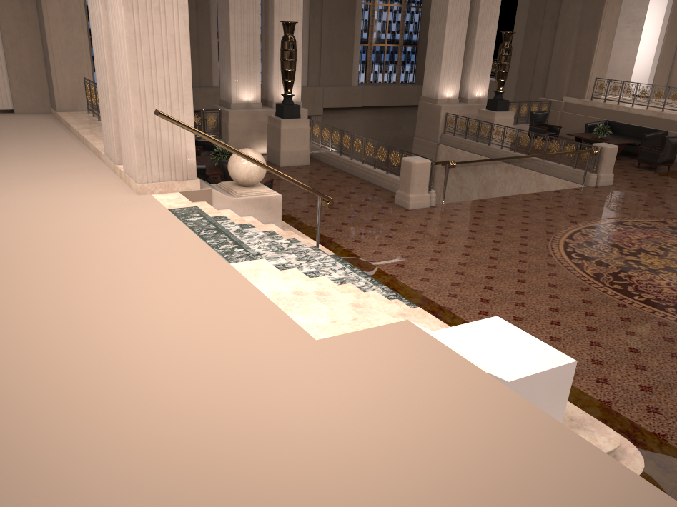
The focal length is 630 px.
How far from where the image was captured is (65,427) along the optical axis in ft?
10.4

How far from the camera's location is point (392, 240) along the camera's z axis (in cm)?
938

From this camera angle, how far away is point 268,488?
280cm

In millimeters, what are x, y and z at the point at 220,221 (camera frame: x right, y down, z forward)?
(-1310, -354, 7070)

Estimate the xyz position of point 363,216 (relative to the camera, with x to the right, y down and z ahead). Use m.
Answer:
(0.41, -0.61, 10.49)

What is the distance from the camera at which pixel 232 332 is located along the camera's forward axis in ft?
13.9

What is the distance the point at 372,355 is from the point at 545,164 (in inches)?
450

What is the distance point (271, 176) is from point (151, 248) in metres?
7.19

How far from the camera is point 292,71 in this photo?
13353 millimetres

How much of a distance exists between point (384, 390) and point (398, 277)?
4396 millimetres

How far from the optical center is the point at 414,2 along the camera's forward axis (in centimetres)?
2444

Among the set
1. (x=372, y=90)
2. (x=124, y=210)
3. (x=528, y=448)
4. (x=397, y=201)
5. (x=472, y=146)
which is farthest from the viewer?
(x=372, y=90)

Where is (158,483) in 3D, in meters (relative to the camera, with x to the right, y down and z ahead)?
(-0.83, 1.05, 2.79)

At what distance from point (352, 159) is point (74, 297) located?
30.6 feet

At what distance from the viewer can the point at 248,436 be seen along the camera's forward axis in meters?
3.16

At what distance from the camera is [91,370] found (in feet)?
12.1

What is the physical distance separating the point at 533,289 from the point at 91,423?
19.5ft

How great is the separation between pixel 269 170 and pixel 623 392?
4.42 metres

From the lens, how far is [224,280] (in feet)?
16.8

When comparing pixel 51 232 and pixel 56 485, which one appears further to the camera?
pixel 51 232

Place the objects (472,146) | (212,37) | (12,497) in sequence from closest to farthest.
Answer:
(12,497), (472,146), (212,37)

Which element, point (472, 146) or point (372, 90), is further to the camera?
point (372, 90)

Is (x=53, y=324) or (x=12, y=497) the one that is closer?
(x=12, y=497)
